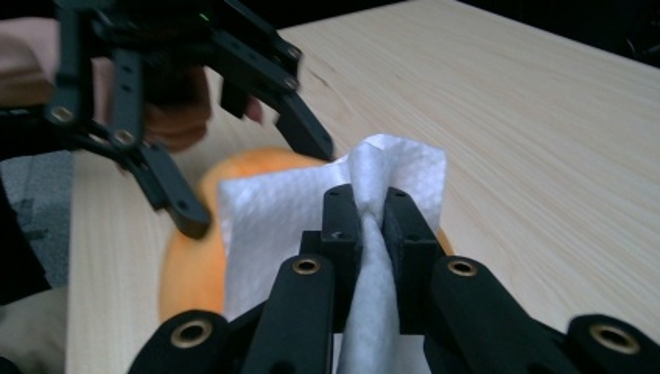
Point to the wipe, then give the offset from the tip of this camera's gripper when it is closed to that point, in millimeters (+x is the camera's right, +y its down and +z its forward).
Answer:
[265, 226], offset (-28, 5, -13)

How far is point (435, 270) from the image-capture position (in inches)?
2.63

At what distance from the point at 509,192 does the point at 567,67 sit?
9.83 inches

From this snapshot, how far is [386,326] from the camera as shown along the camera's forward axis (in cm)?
6.5

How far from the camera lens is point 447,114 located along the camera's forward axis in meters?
0.337

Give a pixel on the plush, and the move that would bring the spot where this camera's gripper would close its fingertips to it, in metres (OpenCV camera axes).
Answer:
[190, 264], offset (-0.050, 0.016, -0.012)

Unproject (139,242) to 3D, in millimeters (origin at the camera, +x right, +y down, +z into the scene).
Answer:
(-134, 39, 238)

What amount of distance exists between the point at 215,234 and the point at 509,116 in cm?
32.1

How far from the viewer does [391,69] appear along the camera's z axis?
16.30 inches

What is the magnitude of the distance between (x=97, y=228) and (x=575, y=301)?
12.58 inches

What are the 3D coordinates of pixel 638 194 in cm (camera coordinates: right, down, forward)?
(22.8, 0.5, 24.8)

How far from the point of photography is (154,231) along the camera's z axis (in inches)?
9.64

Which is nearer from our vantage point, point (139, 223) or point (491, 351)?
point (491, 351)

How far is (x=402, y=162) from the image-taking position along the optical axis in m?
0.126

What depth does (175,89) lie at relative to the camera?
0.619ft

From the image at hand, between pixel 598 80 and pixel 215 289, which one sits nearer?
pixel 215 289

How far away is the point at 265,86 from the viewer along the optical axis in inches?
6.83

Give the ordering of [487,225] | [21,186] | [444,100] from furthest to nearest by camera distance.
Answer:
[21,186] → [444,100] → [487,225]

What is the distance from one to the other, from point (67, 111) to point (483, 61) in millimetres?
431
